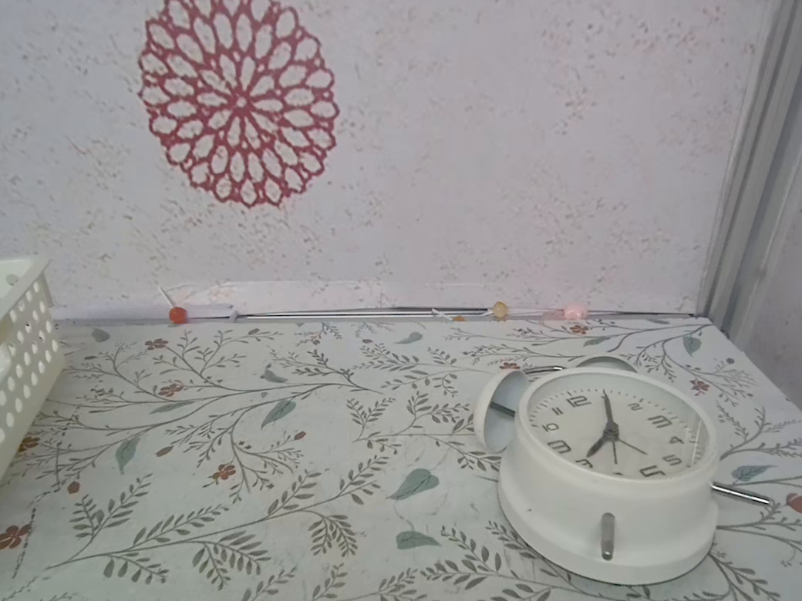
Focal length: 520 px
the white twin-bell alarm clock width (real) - 10.9 cm
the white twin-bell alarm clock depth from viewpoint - 27.2 cm
